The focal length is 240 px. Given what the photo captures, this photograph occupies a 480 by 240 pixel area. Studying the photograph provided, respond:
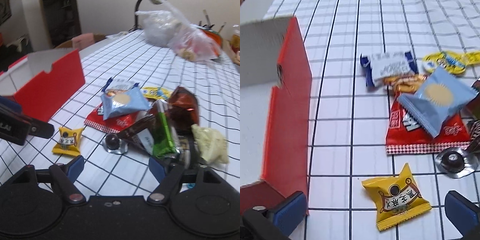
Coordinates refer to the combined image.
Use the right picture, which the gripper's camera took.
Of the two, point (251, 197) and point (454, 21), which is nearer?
point (251, 197)

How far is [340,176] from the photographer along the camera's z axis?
25.1 cm

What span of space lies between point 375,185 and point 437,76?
0.482 ft

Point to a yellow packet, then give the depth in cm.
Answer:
(395, 200), 21.0 cm

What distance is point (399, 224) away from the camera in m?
0.217

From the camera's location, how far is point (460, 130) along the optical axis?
0.252 m

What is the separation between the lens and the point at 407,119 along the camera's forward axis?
0.260 m

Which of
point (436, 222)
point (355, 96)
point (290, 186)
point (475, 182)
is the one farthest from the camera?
point (355, 96)

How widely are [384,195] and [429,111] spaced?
3.90 inches

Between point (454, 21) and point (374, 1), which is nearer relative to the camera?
point (454, 21)

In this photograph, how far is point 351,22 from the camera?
426 millimetres

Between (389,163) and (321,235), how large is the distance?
0.348ft

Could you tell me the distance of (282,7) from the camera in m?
0.488

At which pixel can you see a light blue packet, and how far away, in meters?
[437,100], 0.247 meters

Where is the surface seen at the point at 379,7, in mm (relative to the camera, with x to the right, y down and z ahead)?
(37, -236, 457)

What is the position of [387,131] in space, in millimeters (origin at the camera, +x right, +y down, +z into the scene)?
(31, 12, 267)

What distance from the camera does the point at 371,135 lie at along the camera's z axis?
0.916ft

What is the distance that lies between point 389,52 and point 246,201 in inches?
10.72

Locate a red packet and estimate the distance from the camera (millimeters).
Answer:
[410, 135], 259 millimeters

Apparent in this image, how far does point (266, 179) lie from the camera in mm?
144
